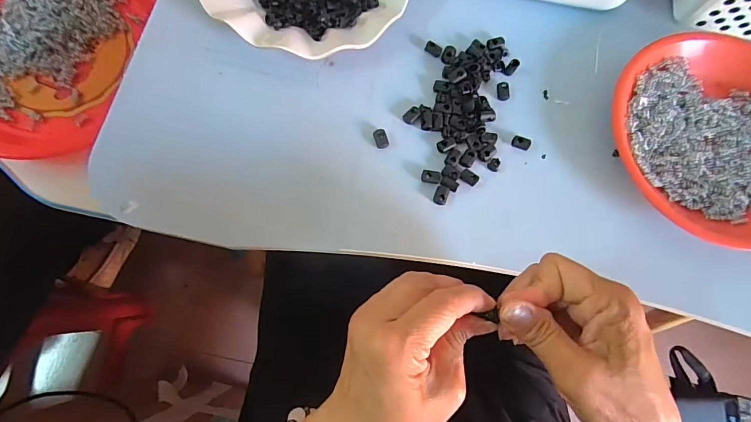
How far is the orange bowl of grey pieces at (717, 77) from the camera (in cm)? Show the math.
Edges: (706, 31), (706, 241)
Actual size ~ 18.5 cm
Size in pixels = 241 - 31 = 210 px
Focal length ~ 400 px
Distance = focal length * actual size / size in pixels = 400 * 18.5 / 210 = 35.2 cm
